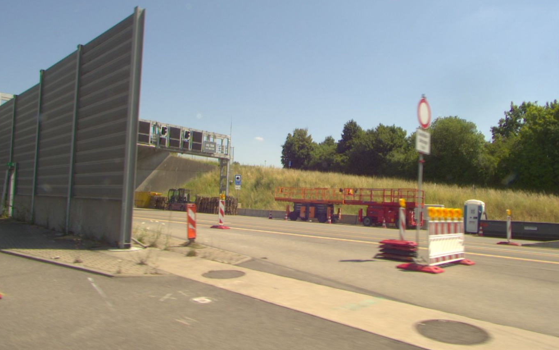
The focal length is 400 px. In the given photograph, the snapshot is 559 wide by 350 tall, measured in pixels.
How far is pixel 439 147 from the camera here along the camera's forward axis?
5713 cm

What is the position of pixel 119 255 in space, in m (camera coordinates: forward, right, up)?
(8.85, -3.48, -1.68)

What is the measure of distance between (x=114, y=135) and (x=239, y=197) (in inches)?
1531

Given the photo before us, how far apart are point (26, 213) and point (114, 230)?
25.8ft

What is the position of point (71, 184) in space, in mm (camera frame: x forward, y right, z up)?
(12759, -6500, -282)

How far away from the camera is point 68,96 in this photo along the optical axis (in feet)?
45.4

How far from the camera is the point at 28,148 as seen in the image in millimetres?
16999

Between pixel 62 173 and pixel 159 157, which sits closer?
pixel 62 173

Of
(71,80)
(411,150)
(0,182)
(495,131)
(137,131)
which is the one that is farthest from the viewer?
(411,150)

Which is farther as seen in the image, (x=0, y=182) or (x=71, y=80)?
(x=0, y=182)

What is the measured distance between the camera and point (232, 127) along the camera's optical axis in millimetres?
50616

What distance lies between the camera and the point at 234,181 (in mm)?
49306

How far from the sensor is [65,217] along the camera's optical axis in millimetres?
12972

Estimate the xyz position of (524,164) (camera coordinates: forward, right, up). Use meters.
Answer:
(45.49, 28.16, 1.17)

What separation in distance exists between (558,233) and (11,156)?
2894 cm

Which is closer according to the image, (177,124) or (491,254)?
(491,254)

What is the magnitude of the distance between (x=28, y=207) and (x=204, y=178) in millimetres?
44814

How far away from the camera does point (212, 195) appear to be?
53590mm

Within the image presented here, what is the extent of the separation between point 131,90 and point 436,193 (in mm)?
33218

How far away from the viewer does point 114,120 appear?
11.0 meters

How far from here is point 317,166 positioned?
7543 centimetres

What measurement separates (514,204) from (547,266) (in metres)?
25.4

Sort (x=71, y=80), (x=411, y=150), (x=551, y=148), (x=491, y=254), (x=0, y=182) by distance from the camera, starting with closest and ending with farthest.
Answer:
(x=491, y=254) < (x=71, y=80) < (x=0, y=182) < (x=551, y=148) < (x=411, y=150)
